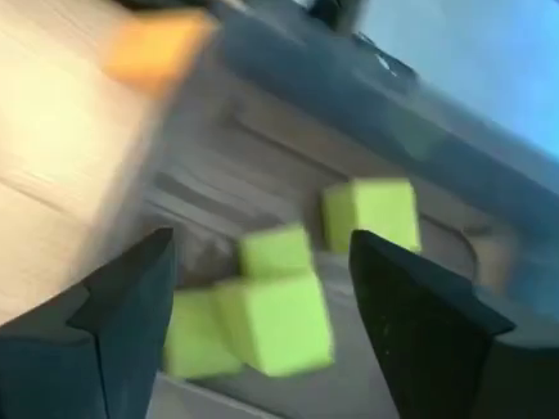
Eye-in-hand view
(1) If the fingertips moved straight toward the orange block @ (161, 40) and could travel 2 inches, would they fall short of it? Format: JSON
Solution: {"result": true}
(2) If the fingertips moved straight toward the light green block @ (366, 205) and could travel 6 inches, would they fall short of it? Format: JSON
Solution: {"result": false}
